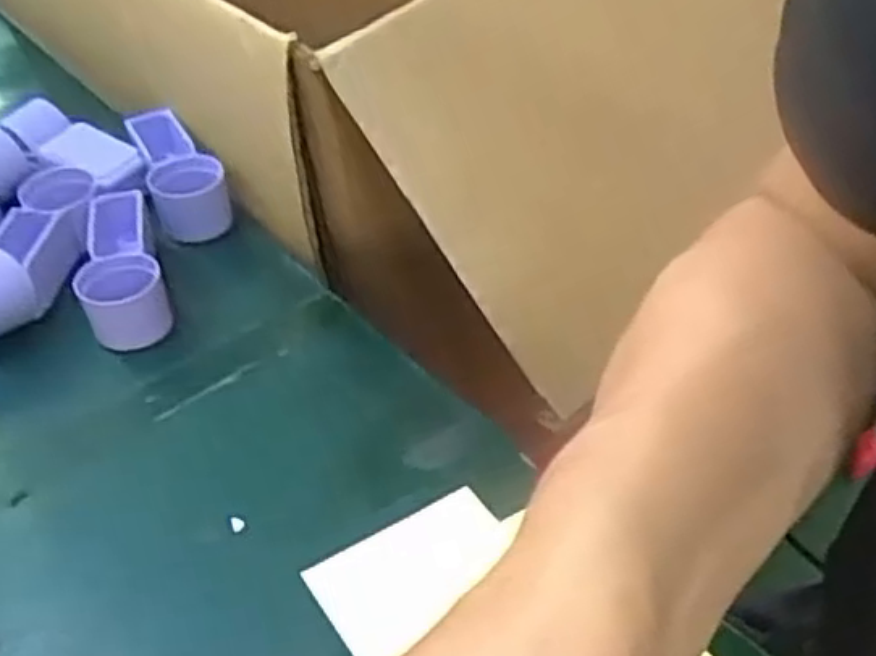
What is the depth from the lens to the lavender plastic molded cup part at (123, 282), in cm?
52.0
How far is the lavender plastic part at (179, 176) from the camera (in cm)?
57.6
